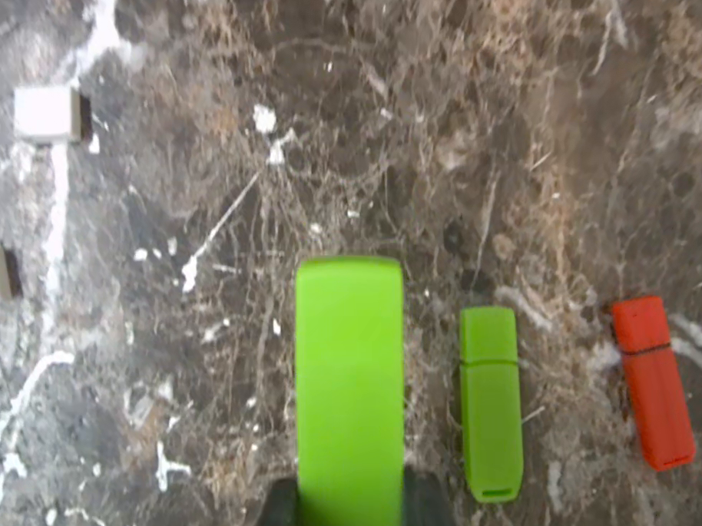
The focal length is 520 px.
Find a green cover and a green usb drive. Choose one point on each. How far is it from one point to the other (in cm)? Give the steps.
Green cover: pixel (349, 290), depth ≈ 8.9 cm
Green usb drive: pixel (487, 325), depth ≈ 17.8 cm
Offset across the image ≈ 5.3 cm
Depth offset = 17.8 - 8.9 = 8.9 cm
Distance = √(offset across the image² + depth offset²) = √(5.3² + 8.9²) = 10.4 cm
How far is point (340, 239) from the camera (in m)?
0.183
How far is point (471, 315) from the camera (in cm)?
17.8
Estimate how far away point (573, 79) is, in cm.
20.1
